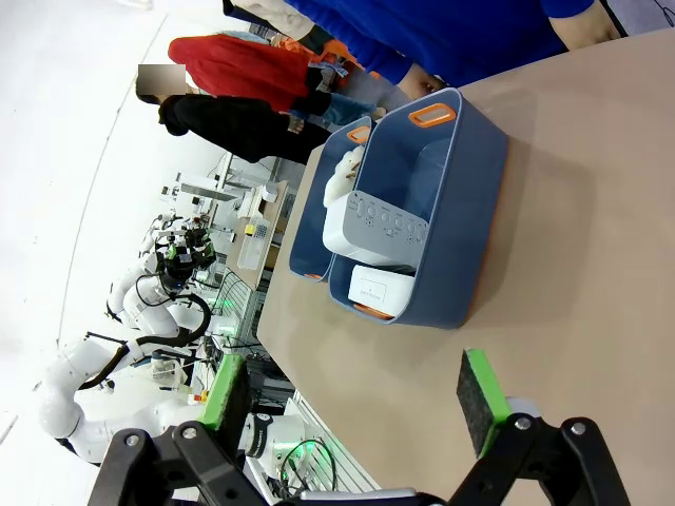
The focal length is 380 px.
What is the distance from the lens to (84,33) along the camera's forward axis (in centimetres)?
353.8

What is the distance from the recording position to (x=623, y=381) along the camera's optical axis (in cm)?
23.4

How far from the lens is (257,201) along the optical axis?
2279 mm

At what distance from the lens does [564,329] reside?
11.87 inches

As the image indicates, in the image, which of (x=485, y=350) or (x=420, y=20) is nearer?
(x=485, y=350)

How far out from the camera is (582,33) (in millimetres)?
356

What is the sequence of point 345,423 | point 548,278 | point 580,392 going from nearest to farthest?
1. point 580,392
2. point 548,278
3. point 345,423

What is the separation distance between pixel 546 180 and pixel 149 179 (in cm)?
468.6

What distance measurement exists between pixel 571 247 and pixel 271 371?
2.74 metres

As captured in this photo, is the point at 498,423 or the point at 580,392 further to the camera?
the point at 580,392

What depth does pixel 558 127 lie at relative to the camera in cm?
35.6

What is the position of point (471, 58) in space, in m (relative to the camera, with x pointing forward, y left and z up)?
(0.528, -0.214, 0.323)

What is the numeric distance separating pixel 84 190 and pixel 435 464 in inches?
189.48

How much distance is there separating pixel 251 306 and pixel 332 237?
5.735 feet

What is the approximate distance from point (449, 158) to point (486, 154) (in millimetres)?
61

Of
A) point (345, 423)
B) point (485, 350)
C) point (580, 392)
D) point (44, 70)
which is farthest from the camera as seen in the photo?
point (44, 70)

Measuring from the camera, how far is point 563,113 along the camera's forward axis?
351 millimetres

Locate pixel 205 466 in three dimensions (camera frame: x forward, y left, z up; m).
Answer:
(0.082, 0.033, -0.052)

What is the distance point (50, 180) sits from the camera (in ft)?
11.92

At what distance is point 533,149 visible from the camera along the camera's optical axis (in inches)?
15.16

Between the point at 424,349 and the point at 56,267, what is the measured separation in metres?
4.83

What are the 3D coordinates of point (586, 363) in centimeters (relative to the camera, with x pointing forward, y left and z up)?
(27.1, -21.3, -8.8)

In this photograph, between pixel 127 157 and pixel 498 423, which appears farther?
pixel 127 157
